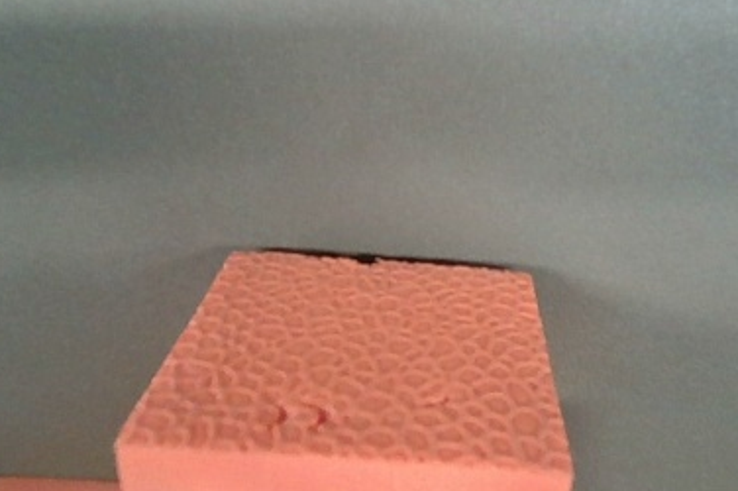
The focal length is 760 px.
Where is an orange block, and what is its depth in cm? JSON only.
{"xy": [354, 413], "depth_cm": 10.2}
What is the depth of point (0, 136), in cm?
15.6
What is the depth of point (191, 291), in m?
0.164
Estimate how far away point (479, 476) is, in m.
0.094
